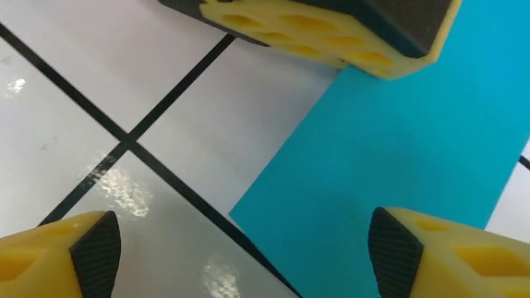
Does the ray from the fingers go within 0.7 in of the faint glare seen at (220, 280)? No.
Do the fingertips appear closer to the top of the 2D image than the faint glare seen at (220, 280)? Yes.
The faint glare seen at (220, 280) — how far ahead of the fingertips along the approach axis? 1 cm.
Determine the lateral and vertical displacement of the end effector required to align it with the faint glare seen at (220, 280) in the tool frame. Left: 1 cm, down: 3 cm.
